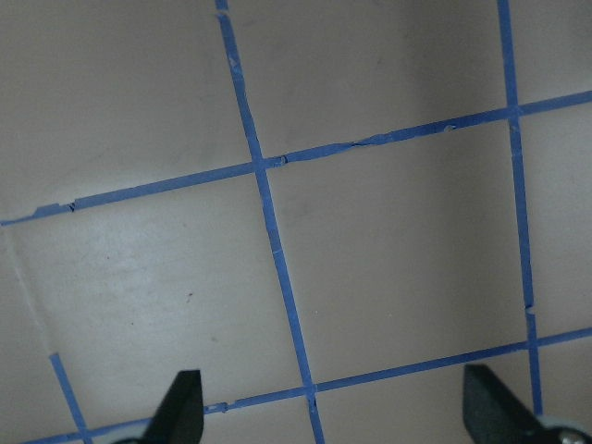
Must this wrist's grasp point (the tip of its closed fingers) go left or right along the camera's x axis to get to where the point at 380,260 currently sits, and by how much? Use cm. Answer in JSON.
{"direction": "right", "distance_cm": 7.0}

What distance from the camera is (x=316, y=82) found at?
15.05 inches

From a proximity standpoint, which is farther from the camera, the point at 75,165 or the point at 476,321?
the point at 476,321

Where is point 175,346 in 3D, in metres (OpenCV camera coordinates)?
(-0.125, 0.127, 0.440)

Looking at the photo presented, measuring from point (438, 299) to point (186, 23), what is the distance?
0.350 meters

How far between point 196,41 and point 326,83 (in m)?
0.119

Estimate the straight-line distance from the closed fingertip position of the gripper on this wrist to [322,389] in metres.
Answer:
0.320

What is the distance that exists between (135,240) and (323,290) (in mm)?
189

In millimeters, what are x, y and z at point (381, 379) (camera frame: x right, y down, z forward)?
(88, 167, 455)

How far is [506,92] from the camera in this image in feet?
1.272

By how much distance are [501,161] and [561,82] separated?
0.280 feet

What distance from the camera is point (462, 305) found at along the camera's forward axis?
43.7 cm

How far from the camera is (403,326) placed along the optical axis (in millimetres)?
441

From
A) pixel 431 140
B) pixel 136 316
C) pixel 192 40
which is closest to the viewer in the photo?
pixel 192 40

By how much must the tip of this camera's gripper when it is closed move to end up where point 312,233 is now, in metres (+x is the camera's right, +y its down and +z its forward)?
(0.002, -0.047, 0.255)

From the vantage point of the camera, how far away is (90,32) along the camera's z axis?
0.368m

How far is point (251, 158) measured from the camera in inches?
15.62

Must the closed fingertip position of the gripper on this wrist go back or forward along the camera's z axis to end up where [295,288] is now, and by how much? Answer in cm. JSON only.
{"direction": "forward", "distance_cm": 26.8}

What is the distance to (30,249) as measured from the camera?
0.412 meters

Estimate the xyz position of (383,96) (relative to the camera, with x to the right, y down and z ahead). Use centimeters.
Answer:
(7.7, -11.3, 38.6)

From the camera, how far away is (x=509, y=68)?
0.383m

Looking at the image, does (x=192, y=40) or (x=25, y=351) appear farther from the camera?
(x=25, y=351)

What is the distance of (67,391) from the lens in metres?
0.449

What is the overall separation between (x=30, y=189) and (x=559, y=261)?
0.514m

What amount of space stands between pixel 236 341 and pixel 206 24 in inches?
11.86

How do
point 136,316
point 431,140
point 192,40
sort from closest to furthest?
1. point 192,40
2. point 431,140
3. point 136,316

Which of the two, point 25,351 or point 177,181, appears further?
point 25,351
